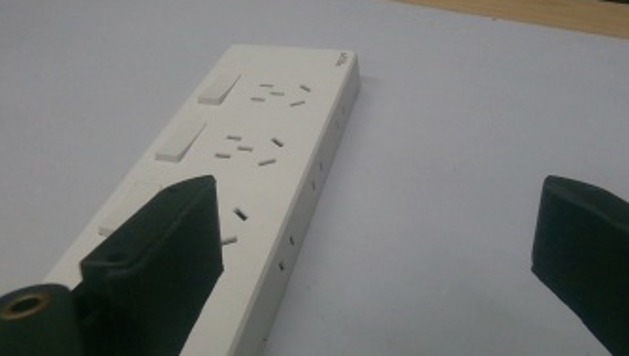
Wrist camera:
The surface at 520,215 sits 190 millimeters from the camera.
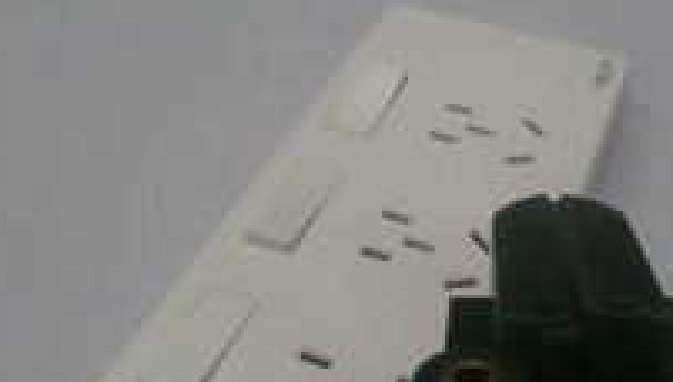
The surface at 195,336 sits 175 millimeters from the camera.
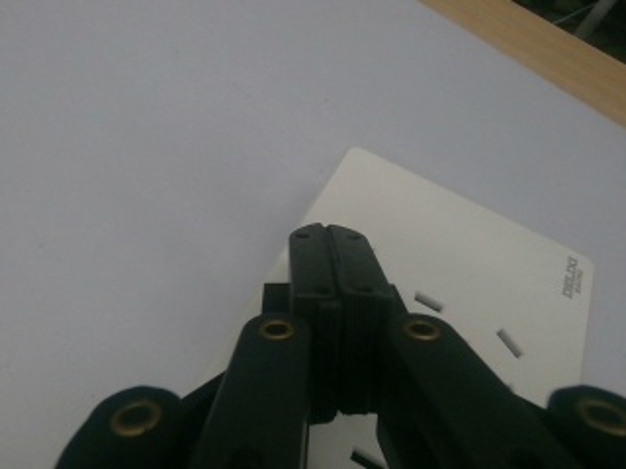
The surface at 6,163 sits 144 millimeters from the camera.
